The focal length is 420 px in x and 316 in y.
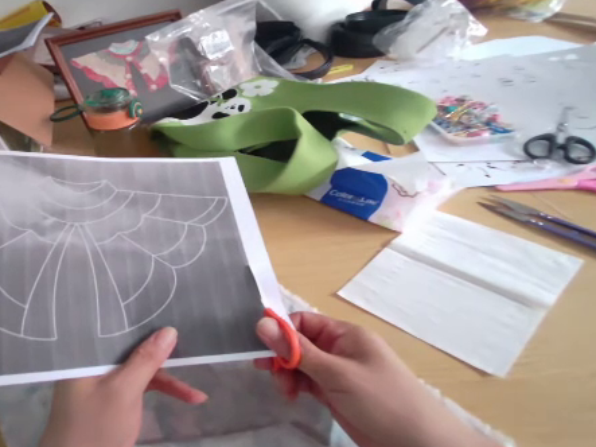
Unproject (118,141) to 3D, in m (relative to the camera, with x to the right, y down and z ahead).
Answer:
(-0.219, -0.135, 0.485)

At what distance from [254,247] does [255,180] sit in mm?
135

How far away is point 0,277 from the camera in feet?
0.782

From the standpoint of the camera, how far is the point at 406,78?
77.0 cm

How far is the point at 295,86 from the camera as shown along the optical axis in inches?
21.47

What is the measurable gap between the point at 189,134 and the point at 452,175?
0.309 metres

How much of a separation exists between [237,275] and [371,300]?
142mm

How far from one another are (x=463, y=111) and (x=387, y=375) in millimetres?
505

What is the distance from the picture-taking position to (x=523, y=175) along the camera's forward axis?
57.6 centimetres

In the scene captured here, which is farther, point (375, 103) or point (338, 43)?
point (338, 43)

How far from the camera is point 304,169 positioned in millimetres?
447

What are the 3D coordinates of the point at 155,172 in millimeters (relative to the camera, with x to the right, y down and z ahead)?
(-117, -56, 341)

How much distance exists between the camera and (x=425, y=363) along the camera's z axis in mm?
387

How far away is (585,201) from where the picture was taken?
0.549 m

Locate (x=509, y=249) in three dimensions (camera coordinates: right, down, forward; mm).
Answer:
(180, 25, 485)

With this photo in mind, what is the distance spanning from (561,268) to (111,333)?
39.2cm

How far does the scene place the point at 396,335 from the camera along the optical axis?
40.3 centimetres

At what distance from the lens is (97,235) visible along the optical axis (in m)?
0.296

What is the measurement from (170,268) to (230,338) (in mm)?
74
